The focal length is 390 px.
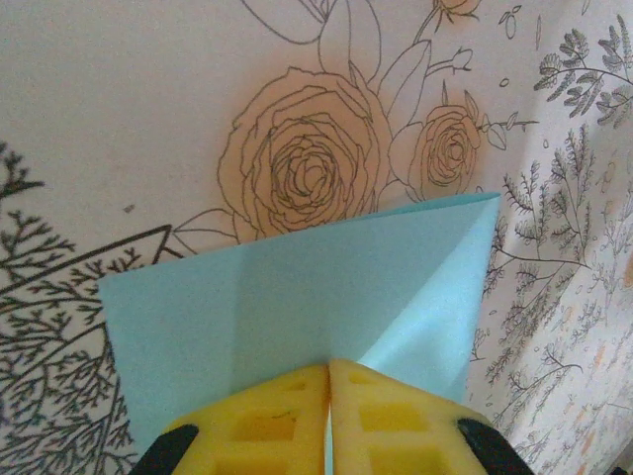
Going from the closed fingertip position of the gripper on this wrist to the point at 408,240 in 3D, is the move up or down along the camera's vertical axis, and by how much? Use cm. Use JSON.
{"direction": "up", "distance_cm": 3.4}

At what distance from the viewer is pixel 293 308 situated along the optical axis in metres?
0.08

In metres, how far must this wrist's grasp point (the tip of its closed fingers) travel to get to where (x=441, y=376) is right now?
0.05

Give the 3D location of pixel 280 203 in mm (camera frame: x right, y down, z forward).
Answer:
(-7, -7, 73)

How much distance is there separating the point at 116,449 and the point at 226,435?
2.2cm

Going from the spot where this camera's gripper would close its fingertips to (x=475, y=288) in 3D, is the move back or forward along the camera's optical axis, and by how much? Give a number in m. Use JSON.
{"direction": "forward", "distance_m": 0.026}

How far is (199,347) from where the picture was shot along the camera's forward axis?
70 millimetres

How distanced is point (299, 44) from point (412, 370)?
0.09m

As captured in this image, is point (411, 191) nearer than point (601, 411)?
Yes

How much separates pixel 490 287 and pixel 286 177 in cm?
9.3

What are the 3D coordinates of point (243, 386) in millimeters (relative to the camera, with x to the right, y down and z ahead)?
(-16, 30, 78)

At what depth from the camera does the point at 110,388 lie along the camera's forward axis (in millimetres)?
63

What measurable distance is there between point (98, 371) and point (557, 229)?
0.16 metres

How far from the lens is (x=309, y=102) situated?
2.77 inches

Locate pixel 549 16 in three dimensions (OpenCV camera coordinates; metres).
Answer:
(0.065, -0.063, 0.109)

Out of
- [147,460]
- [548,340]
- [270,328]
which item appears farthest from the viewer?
[548,340]

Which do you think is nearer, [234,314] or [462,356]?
[234,314]

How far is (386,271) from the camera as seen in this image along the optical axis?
9.3 centimetres

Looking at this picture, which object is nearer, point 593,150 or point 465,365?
point 465,365

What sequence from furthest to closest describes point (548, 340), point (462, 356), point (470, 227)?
1. point (548, 340)
2. point (462, 356)
3. point (470, 227)

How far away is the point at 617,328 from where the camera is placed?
257 millimetres

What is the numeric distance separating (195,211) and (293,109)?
0.082 ft

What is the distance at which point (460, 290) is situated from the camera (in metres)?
0.11

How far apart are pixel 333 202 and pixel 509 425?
16.7cm

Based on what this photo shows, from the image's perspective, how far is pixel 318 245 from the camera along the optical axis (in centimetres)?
8.0

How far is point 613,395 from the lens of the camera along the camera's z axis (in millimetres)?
313

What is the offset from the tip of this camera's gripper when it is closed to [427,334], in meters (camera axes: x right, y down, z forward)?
(0.029, -0.006, 0.017)
